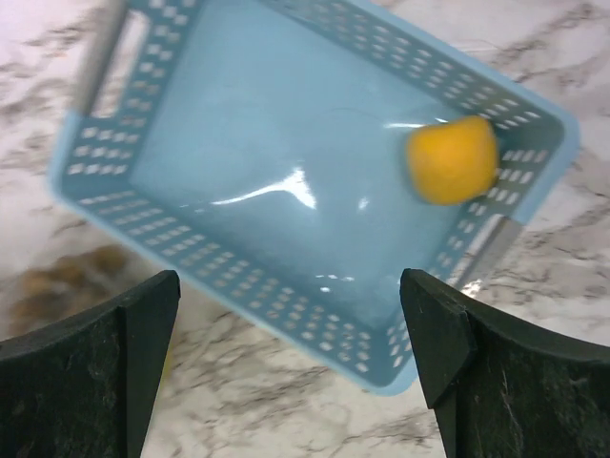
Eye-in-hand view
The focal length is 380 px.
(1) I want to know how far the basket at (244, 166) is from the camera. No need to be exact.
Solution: Around 13 inches.
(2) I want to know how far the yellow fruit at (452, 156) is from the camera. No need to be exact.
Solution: Around 10 inches.
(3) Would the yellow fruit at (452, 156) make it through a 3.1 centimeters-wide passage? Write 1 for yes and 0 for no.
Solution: 0
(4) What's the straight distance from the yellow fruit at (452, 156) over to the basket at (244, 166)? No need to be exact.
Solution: Around 7 inches.
